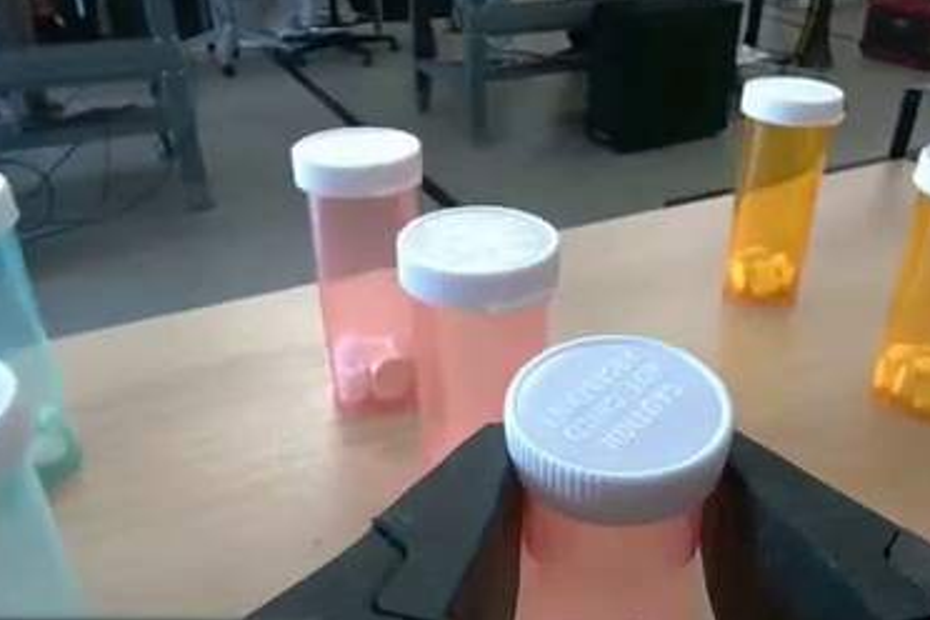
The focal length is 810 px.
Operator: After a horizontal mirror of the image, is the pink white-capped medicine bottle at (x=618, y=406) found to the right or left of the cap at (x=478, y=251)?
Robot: left
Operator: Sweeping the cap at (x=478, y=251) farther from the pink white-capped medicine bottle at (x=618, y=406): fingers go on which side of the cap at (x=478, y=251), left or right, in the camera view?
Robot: right
